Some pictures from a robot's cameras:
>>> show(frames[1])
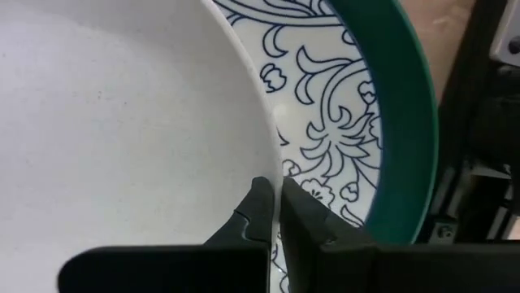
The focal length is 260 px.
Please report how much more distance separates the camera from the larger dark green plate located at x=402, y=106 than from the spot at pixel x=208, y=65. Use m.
0.026 metres

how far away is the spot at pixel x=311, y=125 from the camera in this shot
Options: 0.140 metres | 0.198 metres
0.140 metres

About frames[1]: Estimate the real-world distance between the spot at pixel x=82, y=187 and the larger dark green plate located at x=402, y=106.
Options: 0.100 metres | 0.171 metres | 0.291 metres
0.171 metres

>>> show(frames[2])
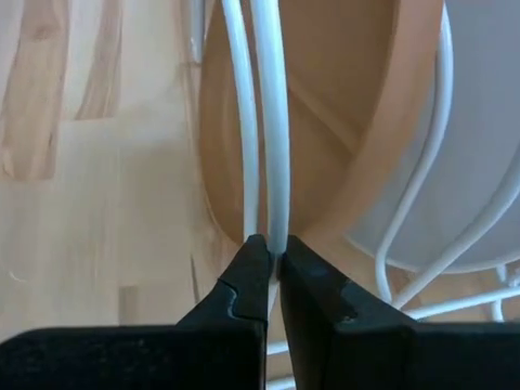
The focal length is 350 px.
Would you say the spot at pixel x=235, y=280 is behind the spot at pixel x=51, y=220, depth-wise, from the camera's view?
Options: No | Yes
No

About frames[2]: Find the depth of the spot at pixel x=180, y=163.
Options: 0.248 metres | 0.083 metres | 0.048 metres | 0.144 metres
0.248 metres

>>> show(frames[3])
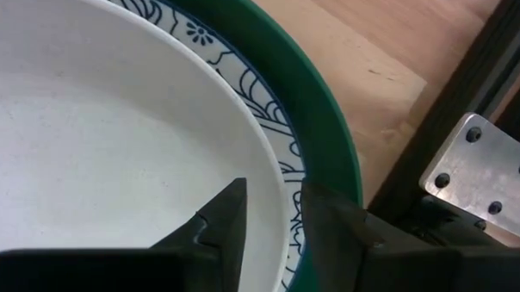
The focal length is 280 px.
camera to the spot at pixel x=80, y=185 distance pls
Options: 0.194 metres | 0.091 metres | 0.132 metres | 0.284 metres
0.132 metres

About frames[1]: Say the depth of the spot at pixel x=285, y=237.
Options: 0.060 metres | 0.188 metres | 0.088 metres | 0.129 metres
0.088 metres

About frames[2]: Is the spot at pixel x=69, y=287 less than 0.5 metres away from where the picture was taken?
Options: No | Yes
Yes

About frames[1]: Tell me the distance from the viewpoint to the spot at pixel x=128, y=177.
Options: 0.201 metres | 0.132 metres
0.132 metres

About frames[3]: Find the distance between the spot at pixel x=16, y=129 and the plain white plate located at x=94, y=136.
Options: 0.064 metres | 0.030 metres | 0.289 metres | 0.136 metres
0.030 metres

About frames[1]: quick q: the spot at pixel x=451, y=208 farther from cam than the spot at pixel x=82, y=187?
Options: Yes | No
Yes

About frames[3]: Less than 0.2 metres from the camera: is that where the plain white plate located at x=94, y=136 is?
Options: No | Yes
Yes

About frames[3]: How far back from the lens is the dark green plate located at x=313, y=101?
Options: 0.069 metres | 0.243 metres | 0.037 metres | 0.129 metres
0.129 metres

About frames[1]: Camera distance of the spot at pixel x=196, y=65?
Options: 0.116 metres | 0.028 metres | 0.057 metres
0.116 metres

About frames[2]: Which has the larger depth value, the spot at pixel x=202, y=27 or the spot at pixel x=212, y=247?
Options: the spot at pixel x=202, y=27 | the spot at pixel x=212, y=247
the spot at pixel x=202, y=27

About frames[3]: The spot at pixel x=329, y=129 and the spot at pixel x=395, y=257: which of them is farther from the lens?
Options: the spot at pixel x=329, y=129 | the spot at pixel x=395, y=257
the spot at pixel x=329, y=129

